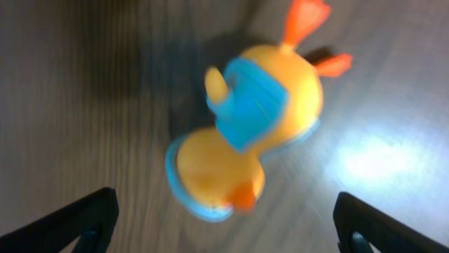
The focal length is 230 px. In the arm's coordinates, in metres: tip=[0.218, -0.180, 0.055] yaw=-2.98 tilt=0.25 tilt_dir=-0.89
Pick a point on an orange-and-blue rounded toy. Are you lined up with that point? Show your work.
Orange-and-blue rounded toy: at (264, 98)
Spot straight below the gripper: (228, 179)
Error right in the picture ≈ 0.015 m
Error up in the picture ≈ 0.045 m
Picture right, in the arm's axes = (cos(yaw), sin(yaw)) = (cos(-2.98), sin(-2.98)) = (-0.987, -0.161)
Picture up, in the arm's axes = (-sin(yaw), cos(yaw)) = (0.161, -0.987)
Move = error right × picture right + error up × picture up = 0.015 × (-0.987, -0.161) + 0.045 × (0.161, -0.987) = (-0.008, -0.047) m
Goal = tip + move = (0.218, -0.180) + (-0.008, -0.047) = (0.210, -0.227) m
Distance to move = √((-0.008)² + (-0.047)²) = 0.048 m
Lined up (within 0.02 m)? 0.048 ≥ 0.02, so no
